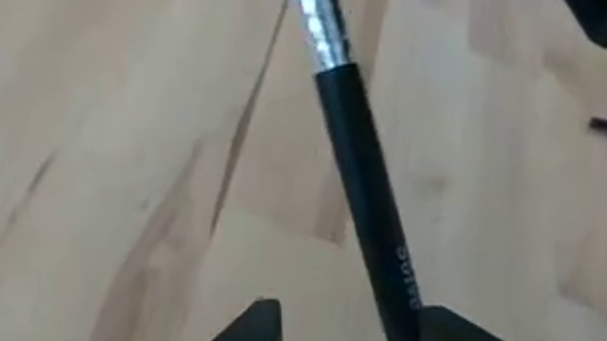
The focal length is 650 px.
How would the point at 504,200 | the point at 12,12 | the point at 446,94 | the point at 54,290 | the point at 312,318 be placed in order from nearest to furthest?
the point at 54,290, the point at 312,318, the point at 12,12, the point at 504,200, the point at 446,94

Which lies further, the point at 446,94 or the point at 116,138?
the point at 446,94

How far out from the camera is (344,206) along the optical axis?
22.8 cm

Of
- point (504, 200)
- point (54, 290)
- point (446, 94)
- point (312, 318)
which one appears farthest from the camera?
point (446, 94)

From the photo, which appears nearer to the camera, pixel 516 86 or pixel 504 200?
pixel 504 200

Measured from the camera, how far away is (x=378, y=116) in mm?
262

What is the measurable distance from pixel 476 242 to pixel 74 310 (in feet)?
0.471

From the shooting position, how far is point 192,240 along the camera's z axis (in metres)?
0.199

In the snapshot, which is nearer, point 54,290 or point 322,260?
point 54,290

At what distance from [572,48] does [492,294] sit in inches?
6.83

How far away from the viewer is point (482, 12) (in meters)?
0.333

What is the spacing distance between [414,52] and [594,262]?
0.385ft

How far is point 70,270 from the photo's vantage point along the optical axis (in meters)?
0.179

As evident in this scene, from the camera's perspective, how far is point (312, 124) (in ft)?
0.808

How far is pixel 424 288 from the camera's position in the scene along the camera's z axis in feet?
0.716

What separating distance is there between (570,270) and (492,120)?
0.074 m

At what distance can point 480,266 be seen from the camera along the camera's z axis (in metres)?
0.233

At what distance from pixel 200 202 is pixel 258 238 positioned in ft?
0.072

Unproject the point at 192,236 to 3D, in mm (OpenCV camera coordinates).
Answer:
(-34, 21, 200)

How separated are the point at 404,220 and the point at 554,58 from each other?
0.500ft

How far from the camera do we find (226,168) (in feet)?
0.721

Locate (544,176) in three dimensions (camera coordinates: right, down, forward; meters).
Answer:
(0.102, 0.003, 0.275)

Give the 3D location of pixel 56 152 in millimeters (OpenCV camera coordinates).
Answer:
(-76, -5, 201)
